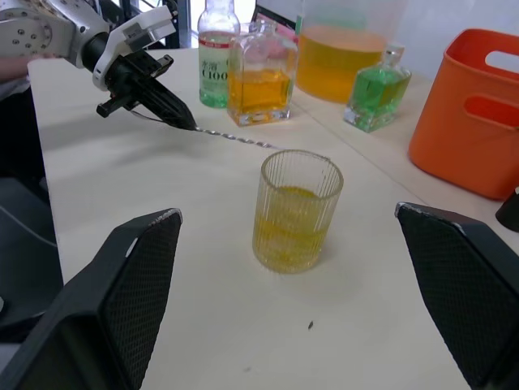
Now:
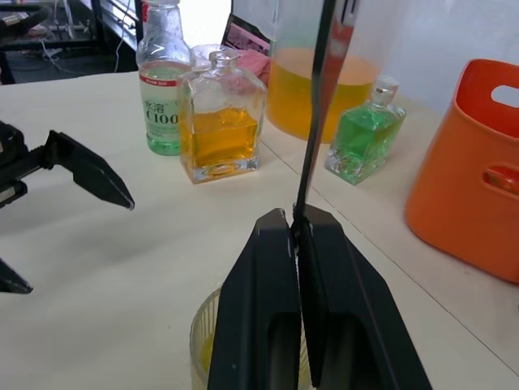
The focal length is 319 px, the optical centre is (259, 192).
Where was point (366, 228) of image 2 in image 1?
[377, 161]
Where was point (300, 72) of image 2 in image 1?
[323, 41]
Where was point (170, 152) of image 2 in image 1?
[218, 105]
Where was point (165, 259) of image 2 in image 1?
[223, 170]
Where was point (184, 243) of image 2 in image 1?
[236, 162]
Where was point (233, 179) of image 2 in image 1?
[270, 125]
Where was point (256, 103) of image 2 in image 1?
[290, 63]
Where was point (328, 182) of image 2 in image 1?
[347, 130]
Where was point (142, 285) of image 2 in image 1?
[209, 184]
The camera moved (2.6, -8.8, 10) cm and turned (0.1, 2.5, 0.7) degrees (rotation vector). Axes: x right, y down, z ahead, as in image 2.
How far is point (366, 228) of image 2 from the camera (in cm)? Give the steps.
Same point in image 1: (377, 161)
Lens distortion: small
Without the rotation = (377, 161) rotated by (-0.1, -2.5, -0.7) degrees = (361, 161)
Parallax in y = 161 − 228 = -67 px
Pixels from centre = 161 − 192 = -31 px
Depth = (focal length × move down − pixels from centre × move ahead) ÷ parallax = (319 × (-8.8) − (-31) × 10) ÷ (-67) = (-2807.2 − (-310)) ÷ (-67) = -2497.2 ÷ (-67) = 37.3 cm
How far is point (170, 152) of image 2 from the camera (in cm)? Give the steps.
Same point in image 1: (218, 105)
Lens distortion: small
Without the rotation = (218, 105) rotated by (-0.1, -2.5, -0.7) degrees = (203, 106)
Parallax in y = 106 − 152 = -46 px
Pixels from centre = 106 − 192 = -86 px
Depth = (focal length × move down − pixels from centre × move ahead) ÷ parallax = (319 × (-8.8) − (-86) × 10) ÷ (-46) = (-2807.2 − (-860)) ÷ (-46) = -1947.2 ÷ (-46) = 42.3 cm
